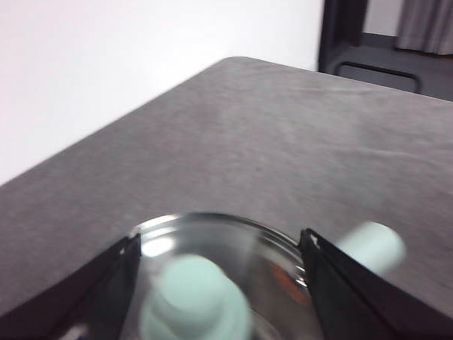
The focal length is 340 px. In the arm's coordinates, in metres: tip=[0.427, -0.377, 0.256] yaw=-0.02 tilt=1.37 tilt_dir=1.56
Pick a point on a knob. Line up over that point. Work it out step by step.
Knob: pixel (193, 299)
Where the gripper would land: (234, 326)
Gap right in the picture ≈ -0.016 m
Gap up in the picture ≈ 0.002 m
Picture right, in the arm's axes = (cos(yaw), sin(yaw)) = (cos(-0.02), sin(-0.02)) = (1.000, -0.020)
Picture up, in the arm's axes = (-sin(yaw), cos(yaw)) = (0.020, 1.000)
Move = gap right * picture right + gap up * picture up = -0.016 * (1.000, -0.020) + 0.002 * (0.020, 1.000) = (-0.016, 0.002) m
Goal = tip + move = (0.427, -0.377) + (-0.016, 0.002) = (0.411, -0.375) m
Length of the move = sqrt((-0.016)^2 + 0.002^2) = 0.016 m
Lined up to begin with (within 0.02 m)? 0.016 < 0.02, so yes
